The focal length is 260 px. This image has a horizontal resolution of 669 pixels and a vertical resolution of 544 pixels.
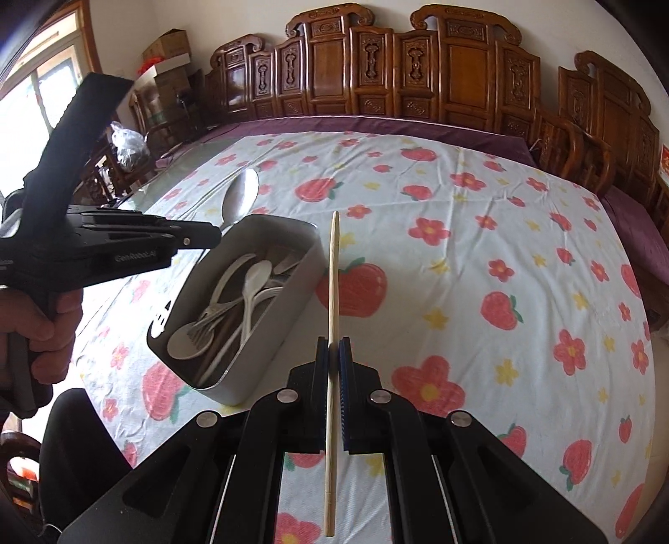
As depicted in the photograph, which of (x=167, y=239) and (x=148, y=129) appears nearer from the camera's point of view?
(x=167, y=239)

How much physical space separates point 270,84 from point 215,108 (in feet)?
1.862

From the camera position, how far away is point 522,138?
77.2 centimetres

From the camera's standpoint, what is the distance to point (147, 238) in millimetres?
105

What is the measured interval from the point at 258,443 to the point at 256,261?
0.967 ft

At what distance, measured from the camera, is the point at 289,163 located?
1.723ft

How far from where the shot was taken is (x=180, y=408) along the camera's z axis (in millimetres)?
214

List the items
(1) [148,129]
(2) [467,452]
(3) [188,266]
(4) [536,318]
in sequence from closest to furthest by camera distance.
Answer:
(2) [467,452] < (4) [536,318] < (3) [188,266] < (1) [148,129]

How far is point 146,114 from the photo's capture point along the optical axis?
1.182m

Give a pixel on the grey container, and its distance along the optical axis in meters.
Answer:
[268, 335], 0.224 meters

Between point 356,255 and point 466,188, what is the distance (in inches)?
9.94

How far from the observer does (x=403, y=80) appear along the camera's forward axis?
90.3cm

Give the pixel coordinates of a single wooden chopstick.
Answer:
[333, 335]

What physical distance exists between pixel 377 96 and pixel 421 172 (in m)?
0.910

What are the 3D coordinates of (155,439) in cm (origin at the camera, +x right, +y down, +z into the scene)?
(-19.2, 17.0, 19.0)

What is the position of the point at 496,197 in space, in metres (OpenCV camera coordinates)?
(0.283, -0.148, 0.365)

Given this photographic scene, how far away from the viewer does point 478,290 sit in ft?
0.852

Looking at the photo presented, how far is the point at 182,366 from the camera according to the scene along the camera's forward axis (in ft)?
0.736

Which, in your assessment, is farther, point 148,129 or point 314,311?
point 148,129
